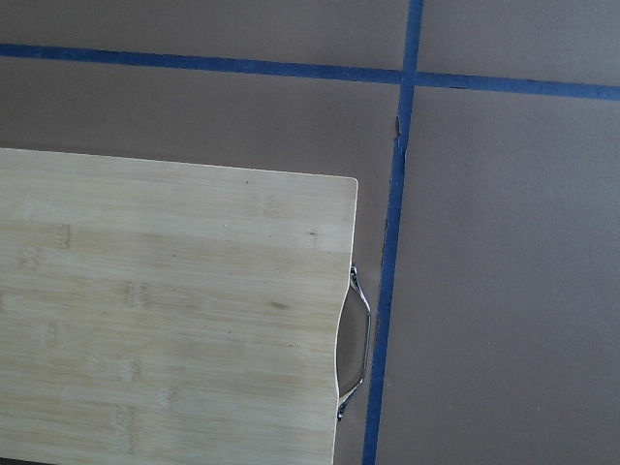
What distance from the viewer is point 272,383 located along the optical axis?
33.9 cm

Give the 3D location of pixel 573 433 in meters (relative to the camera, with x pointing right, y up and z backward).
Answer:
(0.199, -0.154, -0.340)

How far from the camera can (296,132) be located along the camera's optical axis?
1.134 ft

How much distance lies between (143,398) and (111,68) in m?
0.257

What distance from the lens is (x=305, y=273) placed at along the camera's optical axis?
1.104 feet

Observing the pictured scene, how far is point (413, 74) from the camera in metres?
0.340

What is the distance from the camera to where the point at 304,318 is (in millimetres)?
338

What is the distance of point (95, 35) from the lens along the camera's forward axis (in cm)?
35.3

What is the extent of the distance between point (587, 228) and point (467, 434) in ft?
0.595

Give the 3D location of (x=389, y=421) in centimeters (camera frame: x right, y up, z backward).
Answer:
(6.1, -14.8, -34.7)

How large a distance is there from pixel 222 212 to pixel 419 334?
178 millimetres

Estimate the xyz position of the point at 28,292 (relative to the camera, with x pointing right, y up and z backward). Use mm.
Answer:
(-216, -47, -341)

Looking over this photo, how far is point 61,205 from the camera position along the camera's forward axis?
342 mm

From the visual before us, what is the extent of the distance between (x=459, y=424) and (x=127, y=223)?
0.976ft

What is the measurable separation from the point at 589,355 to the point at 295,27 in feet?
1.098

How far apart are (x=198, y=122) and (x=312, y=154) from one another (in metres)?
0.093

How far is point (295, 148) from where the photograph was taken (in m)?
0.346

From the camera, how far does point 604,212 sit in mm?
335
